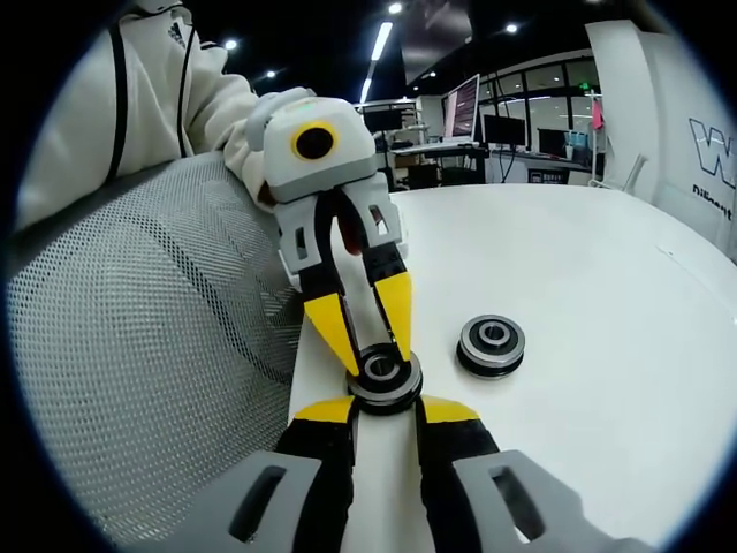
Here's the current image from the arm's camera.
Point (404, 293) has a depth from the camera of 13.2 centimetres.
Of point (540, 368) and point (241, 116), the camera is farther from point (241, 116).
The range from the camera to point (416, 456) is 9.8 centimetres.
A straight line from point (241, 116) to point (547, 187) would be 76.3 centimetres long.
